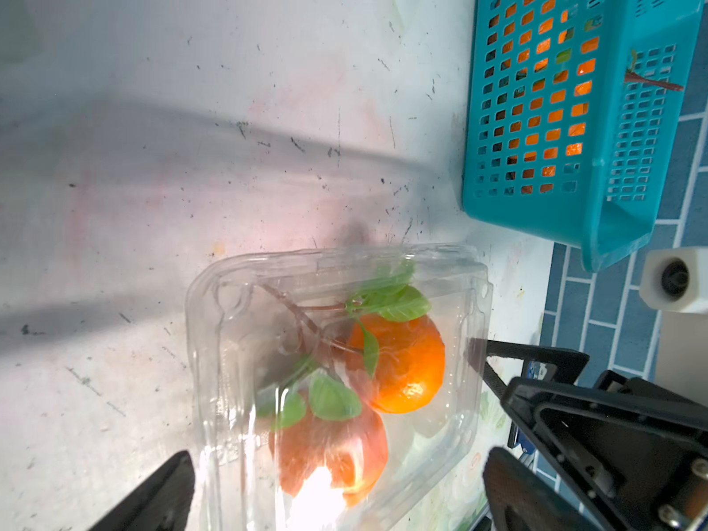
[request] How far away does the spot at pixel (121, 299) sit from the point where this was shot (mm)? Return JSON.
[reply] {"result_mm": 115}
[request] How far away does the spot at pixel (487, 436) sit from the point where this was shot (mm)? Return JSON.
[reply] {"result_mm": 425}
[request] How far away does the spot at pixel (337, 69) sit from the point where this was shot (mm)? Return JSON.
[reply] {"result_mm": 173}
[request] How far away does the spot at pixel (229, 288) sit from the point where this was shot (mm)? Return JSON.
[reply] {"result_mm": 145}
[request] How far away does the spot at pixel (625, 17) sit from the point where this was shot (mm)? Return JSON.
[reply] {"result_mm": 172}
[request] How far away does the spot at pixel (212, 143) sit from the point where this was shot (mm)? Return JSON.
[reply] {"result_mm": 132}
